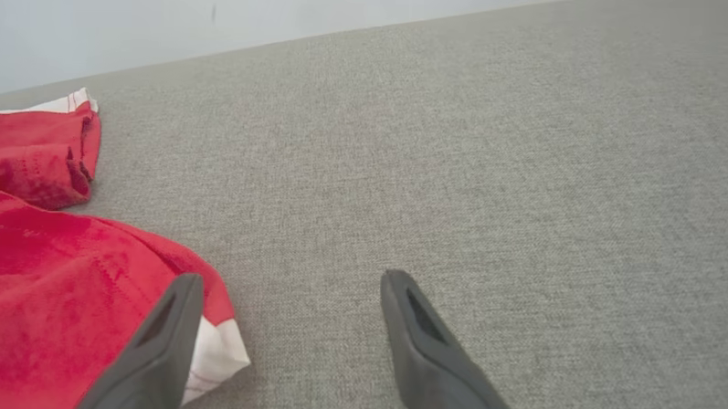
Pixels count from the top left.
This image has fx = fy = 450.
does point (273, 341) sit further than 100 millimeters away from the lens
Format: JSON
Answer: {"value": true}
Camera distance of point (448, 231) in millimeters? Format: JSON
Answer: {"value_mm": 176}
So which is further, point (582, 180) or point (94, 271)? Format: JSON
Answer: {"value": "point (582, 180)"}
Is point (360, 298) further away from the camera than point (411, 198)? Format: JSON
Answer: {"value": false}
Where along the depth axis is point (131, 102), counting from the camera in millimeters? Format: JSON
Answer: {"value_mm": 305}
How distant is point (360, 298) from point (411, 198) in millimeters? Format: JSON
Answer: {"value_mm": 56}
